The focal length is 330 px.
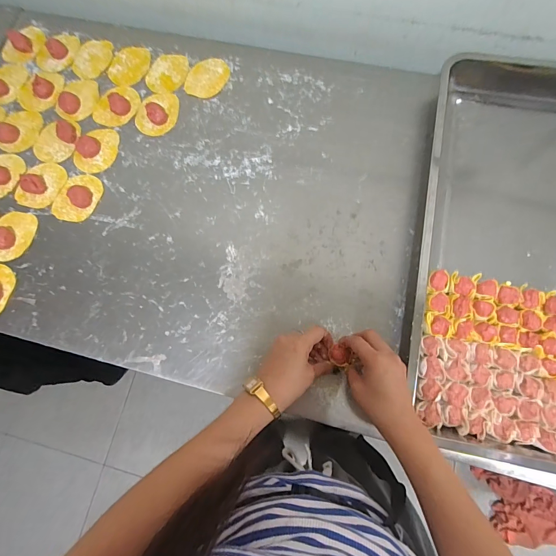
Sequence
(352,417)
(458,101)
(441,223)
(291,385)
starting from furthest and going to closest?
(458,101) > (441,223) > (352,417) > (291,385)

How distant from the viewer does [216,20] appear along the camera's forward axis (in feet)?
1.992

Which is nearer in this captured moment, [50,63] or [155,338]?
[155,338]

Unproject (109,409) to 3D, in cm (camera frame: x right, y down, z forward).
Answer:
(-62.3, 48.7, 123.5)

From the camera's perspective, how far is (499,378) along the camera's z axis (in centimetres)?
43.2

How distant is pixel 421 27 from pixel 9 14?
2.514 feet

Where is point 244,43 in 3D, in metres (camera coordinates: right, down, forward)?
(-0.064, -0.445, 0.632)

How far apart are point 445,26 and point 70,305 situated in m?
0.747

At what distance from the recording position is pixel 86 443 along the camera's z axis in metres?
1.230

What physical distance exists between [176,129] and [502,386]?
0.634m

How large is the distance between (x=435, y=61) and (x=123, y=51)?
56.5 centimetres

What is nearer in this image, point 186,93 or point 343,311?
point 343,311

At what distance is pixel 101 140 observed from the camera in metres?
0.583

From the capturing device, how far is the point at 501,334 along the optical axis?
44.5 cm

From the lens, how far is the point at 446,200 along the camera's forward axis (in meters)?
0.527

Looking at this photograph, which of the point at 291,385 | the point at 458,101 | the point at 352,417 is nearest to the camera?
the point at 291,385

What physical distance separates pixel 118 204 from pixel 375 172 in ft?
1.402

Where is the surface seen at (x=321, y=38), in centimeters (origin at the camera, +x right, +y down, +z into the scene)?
(8.0, -44.6, 61.9)

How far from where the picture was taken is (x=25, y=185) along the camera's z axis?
21.66 inches

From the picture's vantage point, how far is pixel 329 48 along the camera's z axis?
0.626 m

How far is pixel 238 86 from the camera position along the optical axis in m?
0.601

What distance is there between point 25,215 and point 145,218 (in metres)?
0.199

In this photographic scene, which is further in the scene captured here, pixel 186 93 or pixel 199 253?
pixel 186 93
